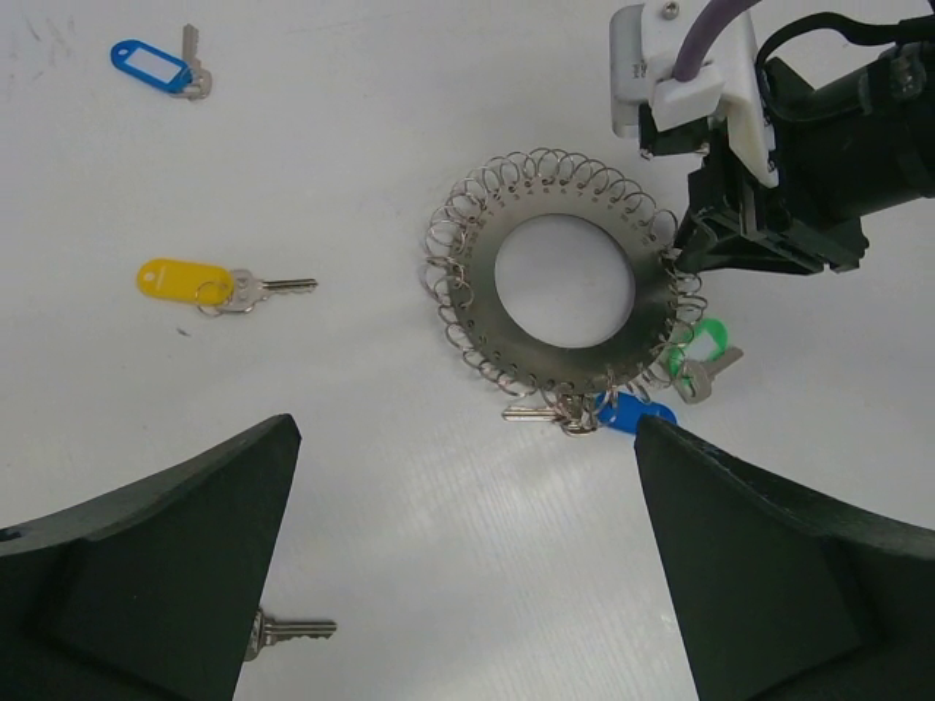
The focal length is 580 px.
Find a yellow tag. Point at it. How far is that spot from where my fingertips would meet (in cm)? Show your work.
Where the fingertips would meet: pixel (463, 425), depth ≈ 14.9 cm
Yellow tag: pixel (193, 284), depth ≈ 29.7 cm
Ahead = object depth - fingertip depth = 29.7 - 14.9 = 14.8 cm
Right of the fingertips ≈ -14.2 cm
Down from the fingertips ≈ -5.6 cm
Distance = √(ahead² + right² + down²) = √(14.8² + (-14.2)² + (-5.6)²) = 21.3 cm
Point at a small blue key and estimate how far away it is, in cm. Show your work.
Pixel: (164, 72)
Edges: (115, 46), (189, 84)
Size in the image = √((189 - 115)² + (84 - 46)²) = 83 px
Real size ≈ 4.9 cm
Depth = focal length × real size / size in the image = 580 × 4.9 / 83 = 34.2 cm
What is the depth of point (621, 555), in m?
0.30
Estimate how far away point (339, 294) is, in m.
0.32
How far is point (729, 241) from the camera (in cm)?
27.9
